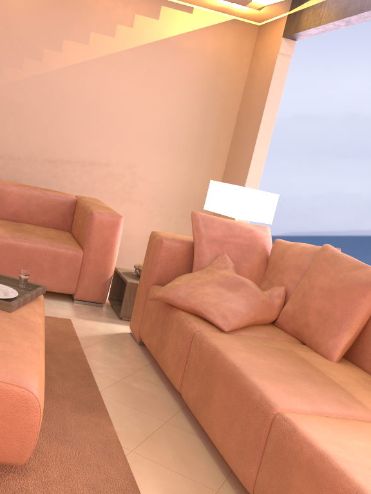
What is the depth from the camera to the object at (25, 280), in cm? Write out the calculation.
Edge pixels: (22, 269), (22, 289)
Real span across the view ≈ 9.4 cm
Span in the image = 289 − 269 = 20 px
Focal length ≈ 570 px
Distance = focal length × real span / span in the image = 570 × 9.4 / 20 = 267.9 cm
